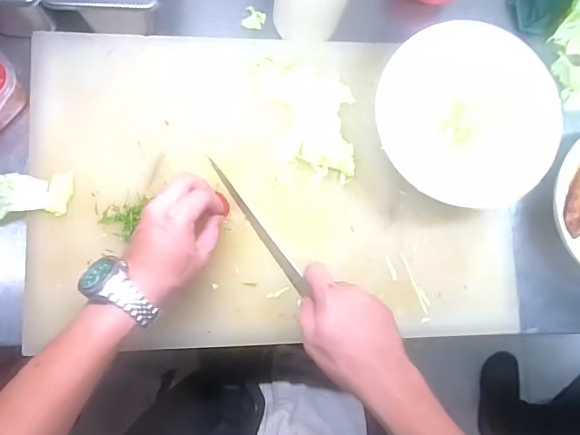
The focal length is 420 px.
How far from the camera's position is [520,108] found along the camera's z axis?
0.473 metres

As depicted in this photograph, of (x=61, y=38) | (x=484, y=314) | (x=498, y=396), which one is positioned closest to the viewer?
(x=61, y=38)

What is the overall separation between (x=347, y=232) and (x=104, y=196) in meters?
0.273

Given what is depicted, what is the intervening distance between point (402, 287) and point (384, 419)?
0.176 m

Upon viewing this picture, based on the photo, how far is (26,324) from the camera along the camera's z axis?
1.365ft

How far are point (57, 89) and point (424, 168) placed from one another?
412 mm

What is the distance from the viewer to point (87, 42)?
1.483 feet

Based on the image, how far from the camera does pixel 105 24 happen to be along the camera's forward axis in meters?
0.443

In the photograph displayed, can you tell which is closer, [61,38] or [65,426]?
[65,426]

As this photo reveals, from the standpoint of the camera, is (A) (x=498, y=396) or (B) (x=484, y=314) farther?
(A) (x=498, y=396)

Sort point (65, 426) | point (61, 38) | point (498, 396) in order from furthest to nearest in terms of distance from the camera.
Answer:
point (498, 396) → point (61, 38) → point (65, 426)

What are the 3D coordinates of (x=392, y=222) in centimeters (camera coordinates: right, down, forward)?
(11.9, 0.6, 49.1)

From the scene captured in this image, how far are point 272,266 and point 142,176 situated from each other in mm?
175

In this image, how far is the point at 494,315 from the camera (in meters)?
0.492

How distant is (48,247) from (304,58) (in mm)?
354

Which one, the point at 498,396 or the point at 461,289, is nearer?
the point at 461,289

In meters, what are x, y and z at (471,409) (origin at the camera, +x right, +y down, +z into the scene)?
(0.604, 0.641, 1.420)

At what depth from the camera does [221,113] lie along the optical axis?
469 mm

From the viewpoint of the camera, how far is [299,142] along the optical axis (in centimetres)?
47.7

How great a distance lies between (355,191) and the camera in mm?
488

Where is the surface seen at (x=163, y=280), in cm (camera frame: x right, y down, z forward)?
(-11.3, 5.6, 36.7)

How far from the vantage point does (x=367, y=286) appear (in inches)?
18.78

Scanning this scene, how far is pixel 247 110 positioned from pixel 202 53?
86mm
